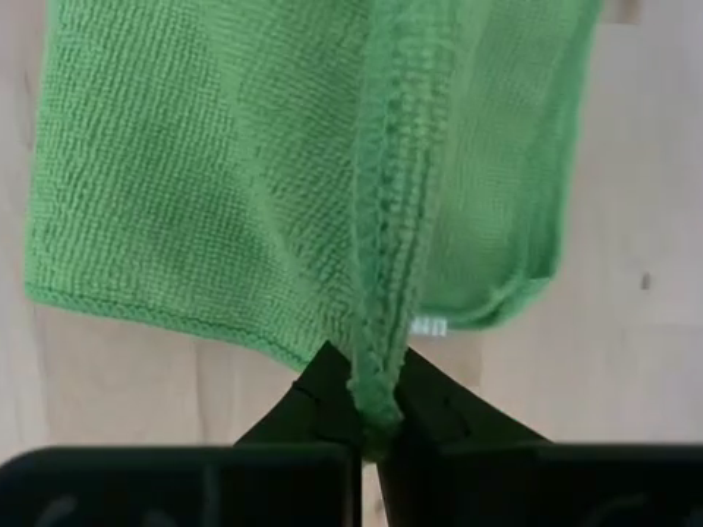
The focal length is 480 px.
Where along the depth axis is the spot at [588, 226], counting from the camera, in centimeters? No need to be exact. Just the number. 16
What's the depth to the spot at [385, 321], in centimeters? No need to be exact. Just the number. 9
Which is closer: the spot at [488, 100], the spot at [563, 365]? spot at [488, 100]
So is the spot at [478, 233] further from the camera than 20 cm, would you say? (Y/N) N.
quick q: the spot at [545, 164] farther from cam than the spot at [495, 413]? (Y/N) Y.
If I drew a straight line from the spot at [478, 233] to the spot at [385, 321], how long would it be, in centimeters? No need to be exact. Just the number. 7
